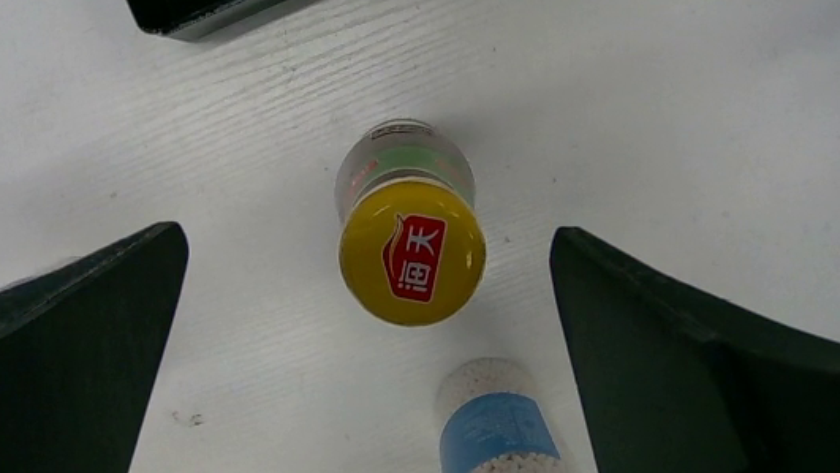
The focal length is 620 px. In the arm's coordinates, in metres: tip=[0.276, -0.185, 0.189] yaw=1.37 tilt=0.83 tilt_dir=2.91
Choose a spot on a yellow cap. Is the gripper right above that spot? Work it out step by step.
Yellow cap: at (412, 249)
Spot straight below the gripper: (368, 236)
Error right in the image ~ 0.010 m
Error up in the image ~ 0.000 m
Image right, in the arm's axes = (cos(yaw), sin(yaw)) = (cos(1.37), sin(1.37)) = (0.199, 0.980)
Image up, in the arm's axes = (-sin(yaw), cos(yaw)) = (-0.980, 0.199)
Move = error right * image right + error up * image up = 0.010 * (0.199, 0.980) + 0.000 * (-0.980, 0.199) = (0.002, 0.010) m
Goal = tip + move = (0.276, -0.185) + (0.002, 0.010) = (0.278, -0.175) m
Length of the move = sqrt(0.002**2 + 0.010**2) = 0.010 m
Lined up (within 0.02 m)? 0.010 < 0.02, so yes
